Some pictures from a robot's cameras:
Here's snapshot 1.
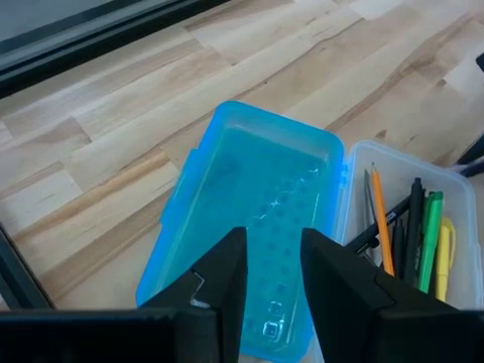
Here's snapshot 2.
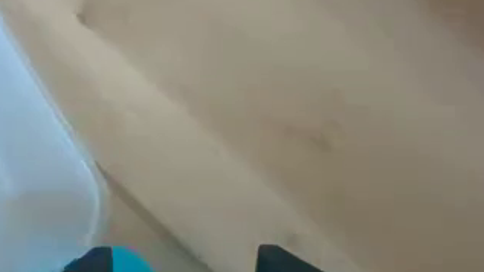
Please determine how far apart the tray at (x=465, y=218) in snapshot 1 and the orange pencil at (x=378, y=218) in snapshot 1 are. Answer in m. Best guess: 0.094 meters.
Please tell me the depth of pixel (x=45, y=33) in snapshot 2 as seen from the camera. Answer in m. The depth is 0.185 meters.
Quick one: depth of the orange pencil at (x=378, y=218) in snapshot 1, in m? 0.307 meters or so.
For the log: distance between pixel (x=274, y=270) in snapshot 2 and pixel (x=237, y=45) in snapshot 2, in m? Estimated: 0.072 meters.
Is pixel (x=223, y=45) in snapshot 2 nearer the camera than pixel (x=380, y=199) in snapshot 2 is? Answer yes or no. no
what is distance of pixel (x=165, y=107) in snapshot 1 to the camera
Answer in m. Approximately 0.358 meters.
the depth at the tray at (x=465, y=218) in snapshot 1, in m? Its depth is about 0.320 meters.
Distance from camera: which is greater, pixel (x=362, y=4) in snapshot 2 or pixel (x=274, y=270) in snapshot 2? Pixel (x=362, y=4) in snapshot 2 is further away.
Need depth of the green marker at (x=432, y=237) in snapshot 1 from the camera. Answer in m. I'd say 0.304 meters.
